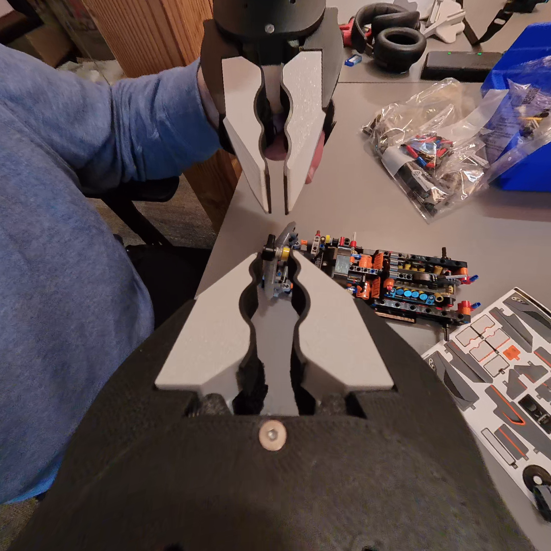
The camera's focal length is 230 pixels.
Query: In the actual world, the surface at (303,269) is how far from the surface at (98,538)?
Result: About 98 mm.
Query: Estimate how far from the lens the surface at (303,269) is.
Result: About 113 mm.
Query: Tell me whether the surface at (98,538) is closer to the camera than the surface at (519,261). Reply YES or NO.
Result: YES.
